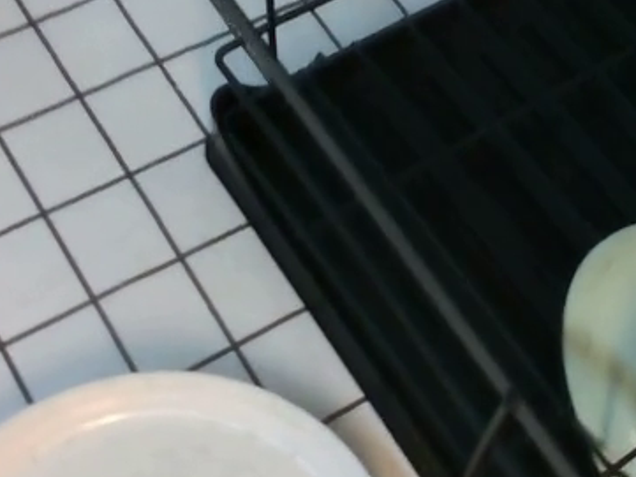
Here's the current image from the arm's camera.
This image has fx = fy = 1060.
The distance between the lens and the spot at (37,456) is 39.2 cm.
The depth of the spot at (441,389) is 42.0 cm.
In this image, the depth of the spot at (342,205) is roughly 45.5 cm.
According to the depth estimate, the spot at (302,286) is 43.7 cm from the camera.
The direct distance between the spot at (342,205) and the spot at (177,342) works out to 9.2 cm.
